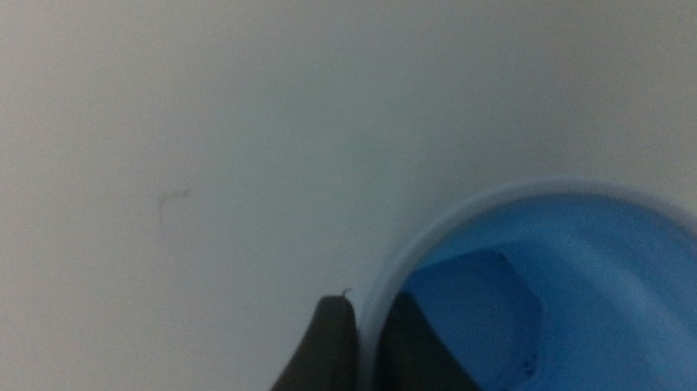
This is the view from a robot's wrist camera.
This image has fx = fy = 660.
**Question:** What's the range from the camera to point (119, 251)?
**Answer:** That's 18.5 centimetres.

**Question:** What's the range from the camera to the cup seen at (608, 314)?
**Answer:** That's 16.7 centimetres.

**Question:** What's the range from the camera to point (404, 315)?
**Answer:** That's 10.8 centimetres.

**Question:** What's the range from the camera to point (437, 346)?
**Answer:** That's 9.7 centimetres.

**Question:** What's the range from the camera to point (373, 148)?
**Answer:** That's 18.7 centimetres.

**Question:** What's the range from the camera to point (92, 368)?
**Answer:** That's 18.3 centimetres.

